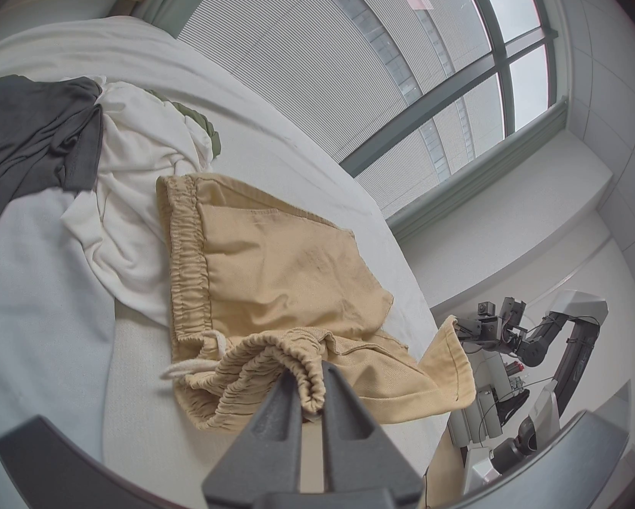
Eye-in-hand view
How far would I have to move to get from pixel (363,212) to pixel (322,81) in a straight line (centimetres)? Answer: around 82.2 cm
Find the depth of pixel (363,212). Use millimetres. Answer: around 894 mm
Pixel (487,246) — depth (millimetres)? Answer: around 1571 mm
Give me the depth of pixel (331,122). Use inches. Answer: around 45.2 in
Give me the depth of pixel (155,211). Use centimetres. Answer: around 12.9 cm
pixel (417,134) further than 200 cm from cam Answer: no
